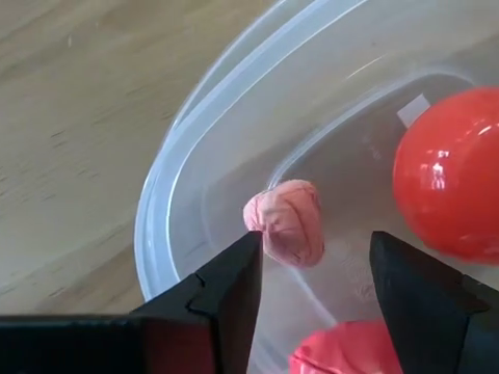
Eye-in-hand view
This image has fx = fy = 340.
### How far must I translate sideways so my jaws align with the glossy red ball? Use cm. Answer in a sentence.
The left/right displacement of the glossy red ball relative to the tool tip is 4.6 cm to the right.

### Could you estimate how far the glossy red ball is from the camera? Use cm. Answer in a sentence.
Measured from the camera, the glossy red ball is 9.3 cm away.

